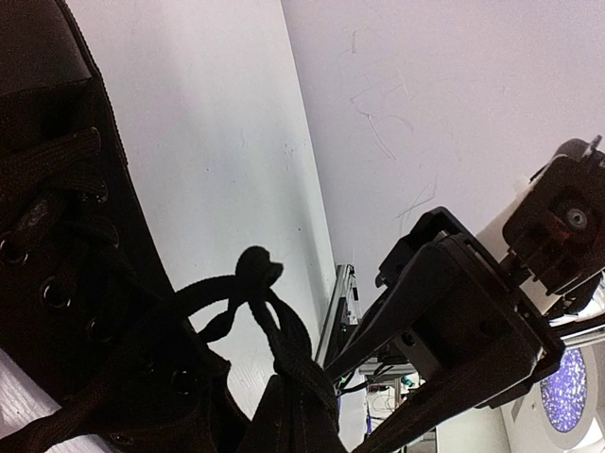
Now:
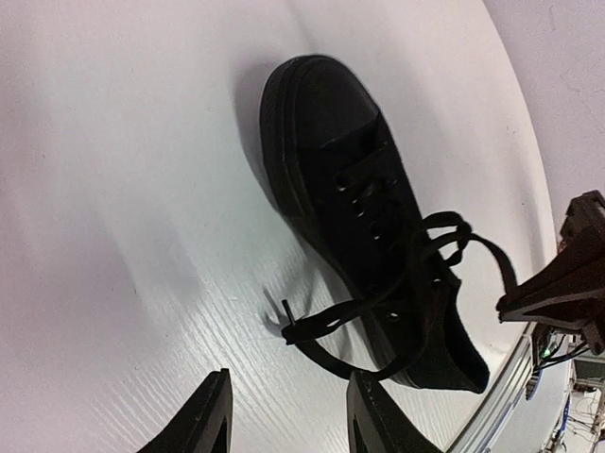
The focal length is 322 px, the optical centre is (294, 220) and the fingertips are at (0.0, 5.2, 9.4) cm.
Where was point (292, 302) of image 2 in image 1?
out of view
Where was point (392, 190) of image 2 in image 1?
[95, 215]
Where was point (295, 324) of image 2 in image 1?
out of view
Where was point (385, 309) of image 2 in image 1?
[109, 430]
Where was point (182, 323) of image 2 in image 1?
out of view
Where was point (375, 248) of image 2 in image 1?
[58, 328]
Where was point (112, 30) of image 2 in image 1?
out of view
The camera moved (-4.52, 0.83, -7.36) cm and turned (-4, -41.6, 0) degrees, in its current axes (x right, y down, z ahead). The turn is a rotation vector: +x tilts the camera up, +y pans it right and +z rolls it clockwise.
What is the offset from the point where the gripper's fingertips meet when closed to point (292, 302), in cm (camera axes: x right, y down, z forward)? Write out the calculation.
In image 1: out of view, so can't triangulate
Depth: about 18.9 cm
Right of the camera = (x - centre x) * depth / focal length = (292 - 294) * 18.9 / 322 = -0.1 cm
Down from the camera = (y - centre y) * depth / focal length = (302 - 220) * 18.9 / 322 = 4.8 cm
Offset = (right, down, depth) - fingertips = (-0.1, 4.8, 18.9) - (0.0, 5.2, 9.4) = (-0.1, -0.4, 9.5) cm
Between the fingers? no
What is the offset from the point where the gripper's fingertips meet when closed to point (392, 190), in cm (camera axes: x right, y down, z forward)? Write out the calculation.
In image 1: (95, 215)
Lens distortion: too large to triangulate
Depth: about 17.6 cm
Right of the camera: about 5.6 cm
Down from the camera: about -1.7 cm
Offset = (right, down, depth) - fingertips = (5.6, -1.7, 17.6) - (0.0, 5.2, 9.4) = (5.6, -6.9, 8.2) cm
Between the fingers? no
